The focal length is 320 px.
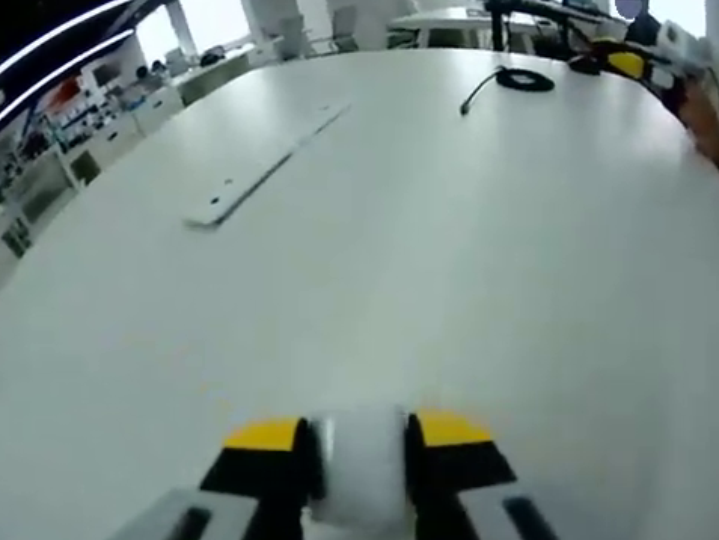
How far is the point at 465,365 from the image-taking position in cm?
14.3

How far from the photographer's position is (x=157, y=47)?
12.414ft

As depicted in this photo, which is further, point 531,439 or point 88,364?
point 88,364

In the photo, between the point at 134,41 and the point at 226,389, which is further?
the point at 134,41

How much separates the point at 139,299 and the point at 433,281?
23.2 cm

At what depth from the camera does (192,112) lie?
670 mm

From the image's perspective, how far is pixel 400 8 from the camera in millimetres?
2230

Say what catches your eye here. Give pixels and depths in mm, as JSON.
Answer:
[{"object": "broad white desk", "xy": [466, 255], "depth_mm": 190}, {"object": "charger adapter", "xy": [357, 469], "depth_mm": 83}, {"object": "long pale strip", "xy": [267, 171], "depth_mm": 311}]

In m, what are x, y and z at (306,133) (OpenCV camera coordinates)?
(-0.064, -0.168, 0.362)

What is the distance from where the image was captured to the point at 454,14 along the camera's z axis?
1.816 metres

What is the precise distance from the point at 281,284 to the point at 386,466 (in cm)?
14.2

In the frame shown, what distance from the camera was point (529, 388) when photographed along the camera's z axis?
0.127 metres

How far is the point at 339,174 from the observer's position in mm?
282

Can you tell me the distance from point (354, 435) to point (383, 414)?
0.013 meters

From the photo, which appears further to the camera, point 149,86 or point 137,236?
point 149,86

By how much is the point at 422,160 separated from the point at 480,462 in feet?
0.836

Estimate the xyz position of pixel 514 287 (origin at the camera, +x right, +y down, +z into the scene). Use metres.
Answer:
(0.089, 0.010, 0.167)

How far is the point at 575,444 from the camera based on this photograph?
10.3 cm
